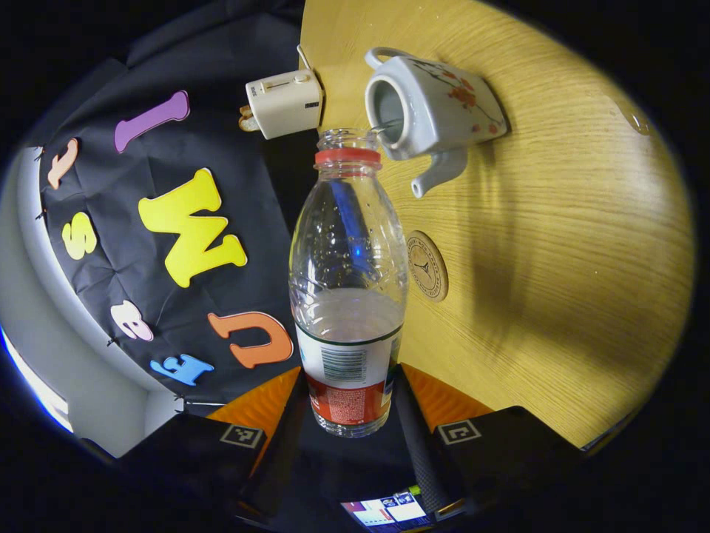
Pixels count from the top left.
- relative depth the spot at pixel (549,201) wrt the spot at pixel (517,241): -38 millimeters
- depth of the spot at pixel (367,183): 97 millimeters
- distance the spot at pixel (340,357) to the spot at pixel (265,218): 579 millimeters
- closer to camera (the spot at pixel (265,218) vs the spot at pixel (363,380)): the spot at pixel (363,380)
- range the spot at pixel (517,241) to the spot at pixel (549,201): 44 millimeters
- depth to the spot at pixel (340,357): 99 millimeters
